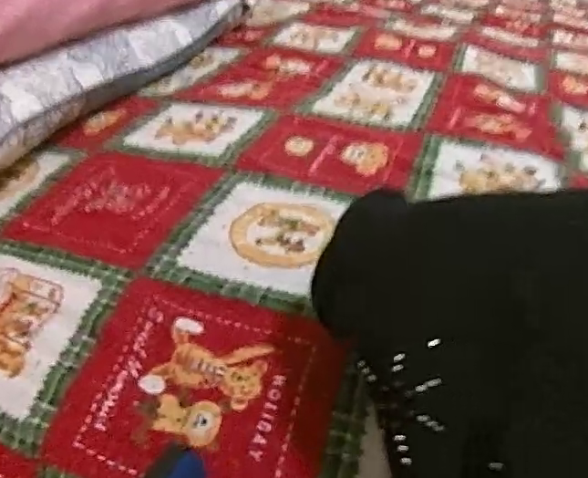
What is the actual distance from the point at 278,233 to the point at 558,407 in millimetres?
158

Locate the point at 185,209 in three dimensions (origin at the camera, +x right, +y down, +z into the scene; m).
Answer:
(-0.056, -0.016, 0.283)

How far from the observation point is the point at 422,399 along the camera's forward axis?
0.15 meters

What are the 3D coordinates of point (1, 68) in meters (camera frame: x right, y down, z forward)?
(-0.196, -0.112, 0.318)

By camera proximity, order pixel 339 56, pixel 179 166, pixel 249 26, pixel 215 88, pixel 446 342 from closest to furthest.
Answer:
pixel 446 342 < pixel 179 166 < pixel 215 88 < pixel 339 56 < pixel 249 26

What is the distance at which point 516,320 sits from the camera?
15.9 centimetres

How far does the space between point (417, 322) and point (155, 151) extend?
22.9cm

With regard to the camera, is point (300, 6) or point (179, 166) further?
point (300, 6)

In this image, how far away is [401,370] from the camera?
0.15 metres

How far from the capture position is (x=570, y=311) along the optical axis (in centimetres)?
16.1

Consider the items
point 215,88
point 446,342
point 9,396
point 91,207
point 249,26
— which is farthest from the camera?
point 249,26

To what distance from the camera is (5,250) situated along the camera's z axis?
25.9cm

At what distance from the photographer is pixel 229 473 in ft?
0.54

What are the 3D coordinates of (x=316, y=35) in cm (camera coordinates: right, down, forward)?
(1.7, -22.1, 58.0)

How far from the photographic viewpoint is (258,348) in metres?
0.20

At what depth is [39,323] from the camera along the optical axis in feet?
0.71

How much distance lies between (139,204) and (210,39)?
1.046 feet

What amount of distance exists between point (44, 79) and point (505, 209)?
29.5 centimetres

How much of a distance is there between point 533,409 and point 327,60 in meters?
0.43

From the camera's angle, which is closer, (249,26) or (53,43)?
(53,43)

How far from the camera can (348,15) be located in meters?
0.67

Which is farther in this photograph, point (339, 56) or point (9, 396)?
point (339, 56)

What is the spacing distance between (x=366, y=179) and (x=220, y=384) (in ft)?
0.52
